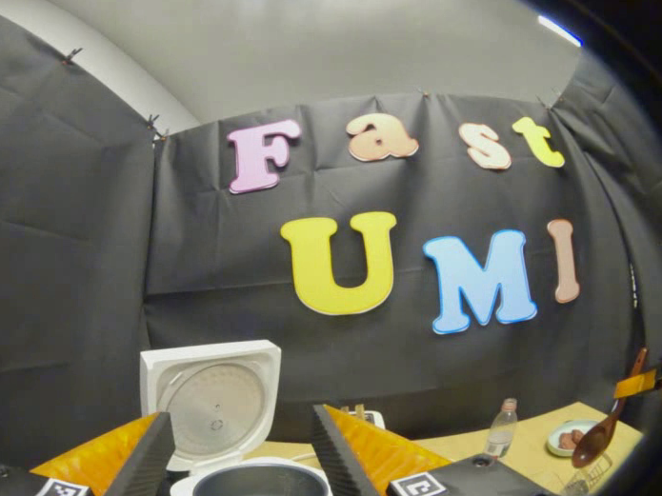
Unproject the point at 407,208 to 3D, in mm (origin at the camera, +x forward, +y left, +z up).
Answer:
(965, -253, 144)

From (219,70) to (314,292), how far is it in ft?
8.449

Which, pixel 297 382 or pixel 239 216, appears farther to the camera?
pixel 239 216

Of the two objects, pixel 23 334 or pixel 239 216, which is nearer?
pixel 23 334

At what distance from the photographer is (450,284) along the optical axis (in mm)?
882

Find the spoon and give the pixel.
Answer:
(592,440)

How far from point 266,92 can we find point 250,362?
2956 millimetres

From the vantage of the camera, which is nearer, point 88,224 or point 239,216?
point 88,224

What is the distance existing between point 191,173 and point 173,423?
41.10 inches

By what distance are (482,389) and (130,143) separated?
1629 millimetres

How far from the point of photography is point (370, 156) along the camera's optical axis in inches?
40.88

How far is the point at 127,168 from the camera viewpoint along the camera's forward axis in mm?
937

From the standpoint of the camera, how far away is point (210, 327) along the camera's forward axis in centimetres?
86.9

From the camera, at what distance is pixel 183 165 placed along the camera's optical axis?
3.646 ft

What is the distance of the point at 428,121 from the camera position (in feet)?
3.591

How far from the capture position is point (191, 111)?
278.9 cm

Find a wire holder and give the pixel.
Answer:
(585, 479)

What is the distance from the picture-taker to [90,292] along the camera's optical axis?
0.670 metres

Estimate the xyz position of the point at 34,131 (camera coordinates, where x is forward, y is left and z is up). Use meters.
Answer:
(0.484, 0.767, 0.423)
